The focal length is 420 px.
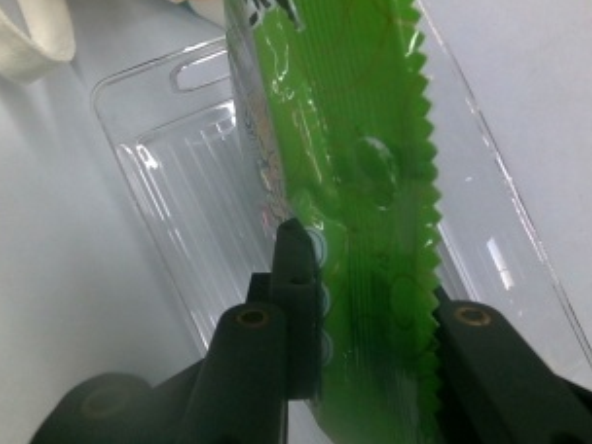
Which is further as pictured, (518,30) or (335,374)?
(518,30)

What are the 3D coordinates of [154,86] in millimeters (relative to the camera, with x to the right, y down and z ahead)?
(-82, -79, 247)

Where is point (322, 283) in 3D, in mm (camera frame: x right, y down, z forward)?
(5, 13, 88)

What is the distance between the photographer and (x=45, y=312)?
22.8cm

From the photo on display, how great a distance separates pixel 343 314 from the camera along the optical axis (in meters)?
0.089

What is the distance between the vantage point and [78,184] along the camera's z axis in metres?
0.237

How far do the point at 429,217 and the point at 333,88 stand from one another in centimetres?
3.1

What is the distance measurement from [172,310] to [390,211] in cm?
19.1

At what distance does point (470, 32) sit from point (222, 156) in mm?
187

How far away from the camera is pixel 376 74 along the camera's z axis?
0.245 ft

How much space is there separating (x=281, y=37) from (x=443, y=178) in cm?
21.0

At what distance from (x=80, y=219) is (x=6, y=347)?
0.077 metres

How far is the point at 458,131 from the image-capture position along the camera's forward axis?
0.276 m

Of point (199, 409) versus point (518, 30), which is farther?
point (518, 30)

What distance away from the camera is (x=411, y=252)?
0.236ft

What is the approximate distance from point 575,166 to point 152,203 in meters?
0.280

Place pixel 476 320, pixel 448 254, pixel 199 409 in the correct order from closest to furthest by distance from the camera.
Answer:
1. pixel 199 409
2. pixel 476 320
3. pixel 448 254

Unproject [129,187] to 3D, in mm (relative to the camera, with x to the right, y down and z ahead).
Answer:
(-94, -19, 241)

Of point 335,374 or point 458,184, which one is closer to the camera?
point 335,374

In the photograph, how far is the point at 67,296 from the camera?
231mm

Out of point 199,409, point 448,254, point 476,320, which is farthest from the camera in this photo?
point 448,254

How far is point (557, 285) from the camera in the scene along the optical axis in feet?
0.919

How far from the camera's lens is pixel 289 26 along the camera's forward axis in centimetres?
8.5
